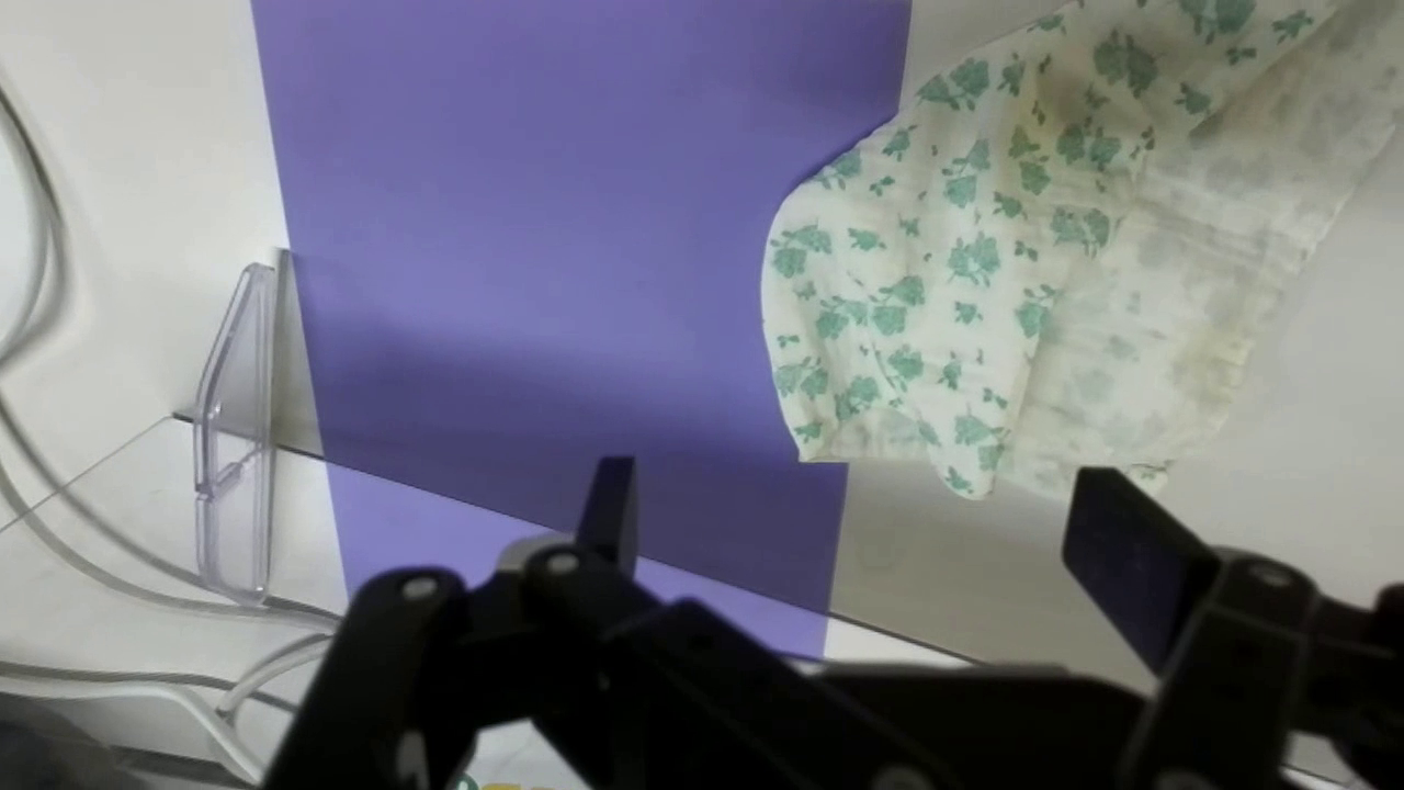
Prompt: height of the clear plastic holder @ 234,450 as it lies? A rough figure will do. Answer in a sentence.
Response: It stands 4 centimetres high.

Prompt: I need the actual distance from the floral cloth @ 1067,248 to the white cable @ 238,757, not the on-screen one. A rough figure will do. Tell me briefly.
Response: Best guess: 51 centimetres.

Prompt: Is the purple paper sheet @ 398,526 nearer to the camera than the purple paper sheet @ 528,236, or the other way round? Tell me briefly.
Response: The purple paper sheet @ 528,236, by the look of it.

